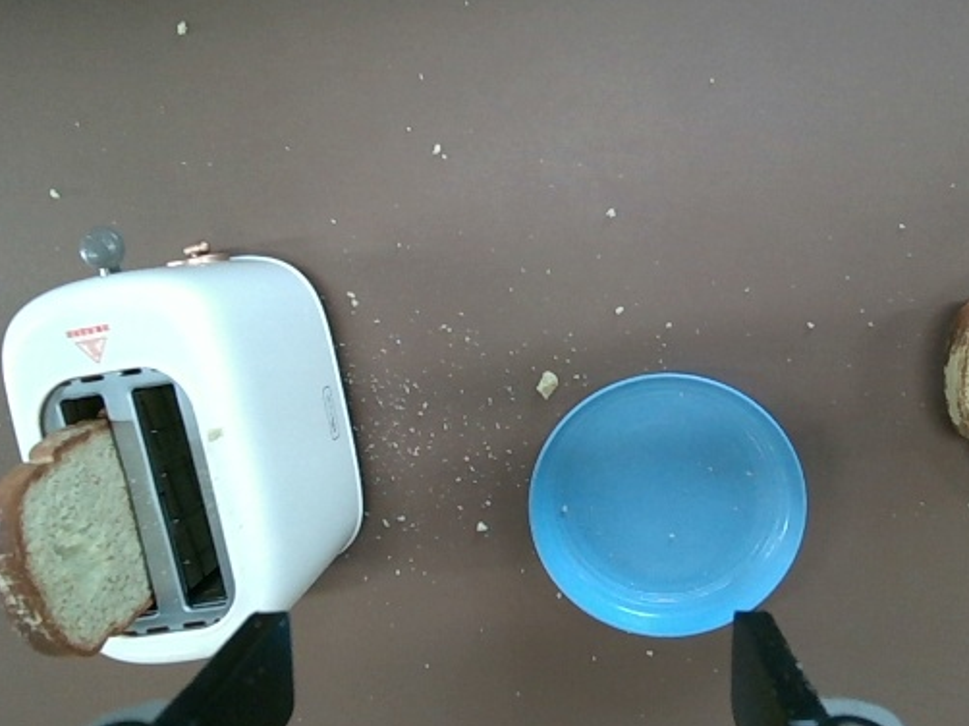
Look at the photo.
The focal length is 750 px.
Taking rightward in the camera view as positive, is the sideways position of the toaster minus that of the gripper positive or negative?
negative
If someone said the camera shows the toaster on the gripper's right, would you agree or disagree?
disagree
